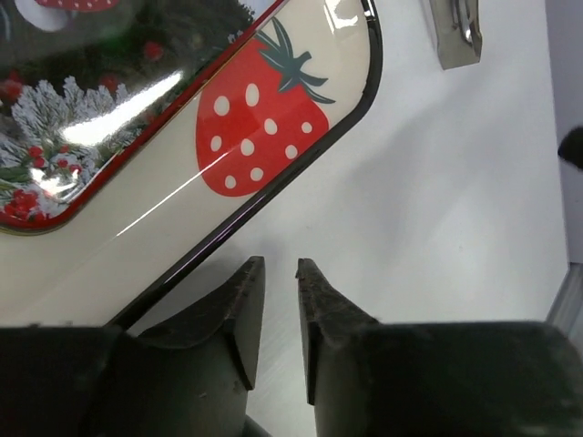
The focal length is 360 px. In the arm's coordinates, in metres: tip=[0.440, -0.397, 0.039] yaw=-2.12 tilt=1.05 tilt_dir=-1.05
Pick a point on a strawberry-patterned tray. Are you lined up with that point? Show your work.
Strawberry-patterned tray: at (296, 86)
Going straight down, the gripper lands at: (257, 258)
Error right in the image ≈ 0.019 m
Error up in the image ≈ 0.080 m
Image right, in the arm's axes = (cos(yaw), sin(yaw)) = (cos(-2.12), sin(-2.12)) = (-0.522, -0.853)
Image up, in the arm's axes = (-sin(yaw), cos(yaw)) = (0.853, -0.522)
Move = error right × image right + error up × image up = 0.019 × (-0.522, -0.853) + 0.080 × (0.853, -0.522) = (0.058, -0.058) m
New position = tip + move = (0.440, -0.397) + (0.058, -0.058) = (0.498, -0.455) m
Length of the move = √(0.058² + (-0.058)²) = 0.082 m
Lined up (within 0.02 m)? 0.082 ≥ 0.02, so no
